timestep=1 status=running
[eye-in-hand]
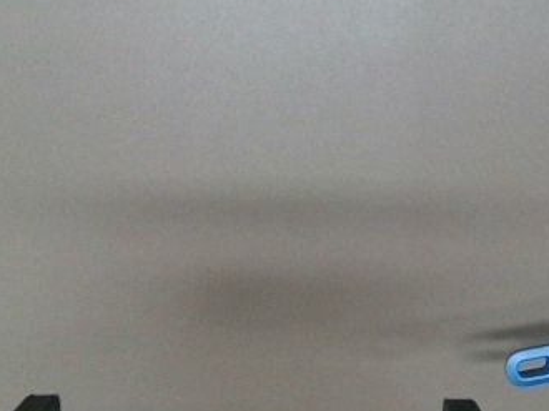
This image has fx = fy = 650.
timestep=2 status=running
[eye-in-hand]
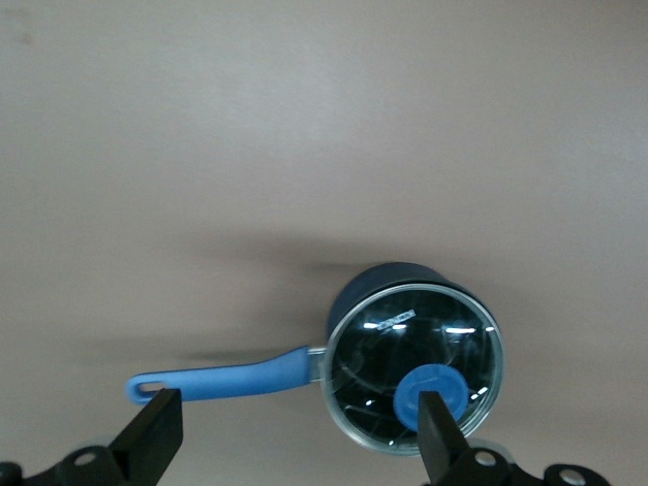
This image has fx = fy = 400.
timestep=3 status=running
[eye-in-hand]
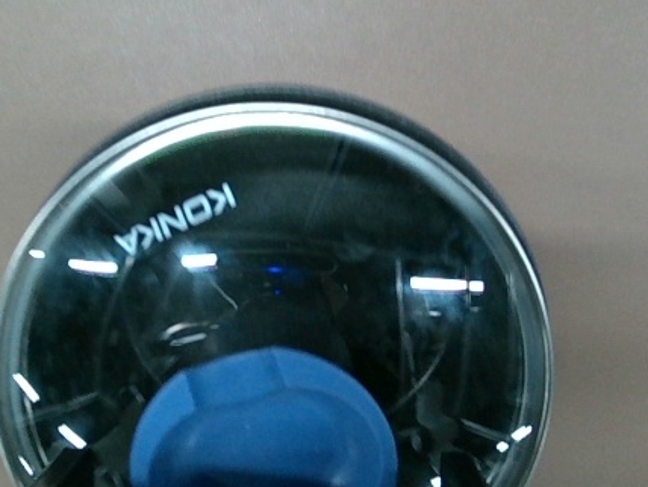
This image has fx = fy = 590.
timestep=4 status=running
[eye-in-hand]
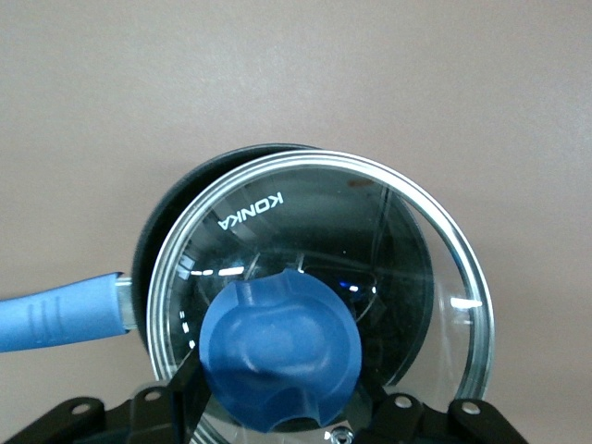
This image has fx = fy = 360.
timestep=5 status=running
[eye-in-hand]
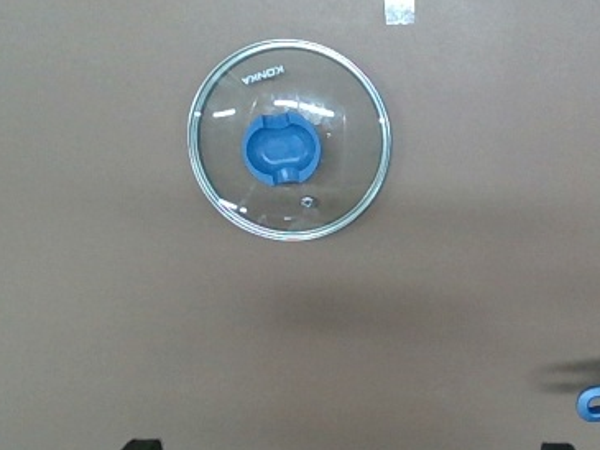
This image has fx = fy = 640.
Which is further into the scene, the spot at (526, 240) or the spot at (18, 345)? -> The spot at (18, 345) is more distant.
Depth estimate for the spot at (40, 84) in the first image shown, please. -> I'd estimate 55.8 cm.
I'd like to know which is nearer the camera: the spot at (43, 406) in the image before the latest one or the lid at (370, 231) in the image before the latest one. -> It's the lid at (370, 231) in the image before the latest one.
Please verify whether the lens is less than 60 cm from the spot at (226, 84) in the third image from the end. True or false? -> True.
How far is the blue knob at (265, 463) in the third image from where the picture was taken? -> Somewhere near 13.1 cm.
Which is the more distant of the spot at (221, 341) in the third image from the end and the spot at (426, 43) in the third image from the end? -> I think the spot at (426, 43) in the third image from the end.
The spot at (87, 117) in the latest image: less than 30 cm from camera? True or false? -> False.
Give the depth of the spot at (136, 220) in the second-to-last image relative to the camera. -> 28.0 cm or so.
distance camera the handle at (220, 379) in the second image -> I'd estimate 35.7 cm.
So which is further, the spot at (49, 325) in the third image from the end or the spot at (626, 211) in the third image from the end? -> The spot at (626, 211) in the third image from the end, by depth.
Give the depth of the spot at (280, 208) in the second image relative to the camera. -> About 42.2 cm.
